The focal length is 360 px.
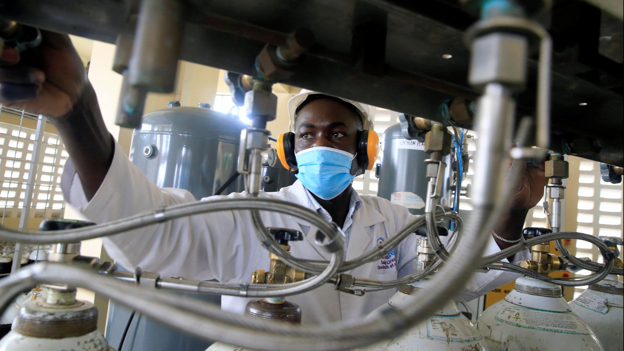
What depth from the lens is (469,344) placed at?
0.54m

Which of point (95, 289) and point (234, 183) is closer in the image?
point (95, 289)

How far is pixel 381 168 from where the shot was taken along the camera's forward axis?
171 centimetres

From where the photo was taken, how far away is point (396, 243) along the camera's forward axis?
1.66ft

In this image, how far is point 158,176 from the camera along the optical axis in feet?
4.27

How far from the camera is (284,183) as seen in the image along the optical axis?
166 centimetres

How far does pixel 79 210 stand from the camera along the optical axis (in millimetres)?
596

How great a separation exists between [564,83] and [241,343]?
45 centimetres

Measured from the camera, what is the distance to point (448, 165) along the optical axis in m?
1.35

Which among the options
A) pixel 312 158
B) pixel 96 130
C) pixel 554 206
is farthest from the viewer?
pixel 312 158

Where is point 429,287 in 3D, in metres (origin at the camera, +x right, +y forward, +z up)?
(0.07, 0.21, -0.07)

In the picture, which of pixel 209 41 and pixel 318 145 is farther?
pixel 318 145

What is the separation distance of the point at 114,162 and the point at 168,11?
1.36 ft

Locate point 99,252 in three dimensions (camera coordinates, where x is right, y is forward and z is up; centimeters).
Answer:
(-87, 149, -32)

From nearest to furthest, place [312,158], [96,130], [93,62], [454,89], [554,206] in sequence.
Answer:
[454,89]
[96,130]
[554,206]
[312,158]
[93,62]

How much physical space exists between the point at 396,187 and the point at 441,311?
42.5 inches

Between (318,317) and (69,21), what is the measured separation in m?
0.80

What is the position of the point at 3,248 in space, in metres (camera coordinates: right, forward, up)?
(-1.26, 1.48, -0.30)

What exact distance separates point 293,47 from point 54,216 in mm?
2730

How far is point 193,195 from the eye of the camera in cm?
126

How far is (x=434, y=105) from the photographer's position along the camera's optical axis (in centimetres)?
51

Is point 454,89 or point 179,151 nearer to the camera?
point 454,89

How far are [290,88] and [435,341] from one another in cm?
358
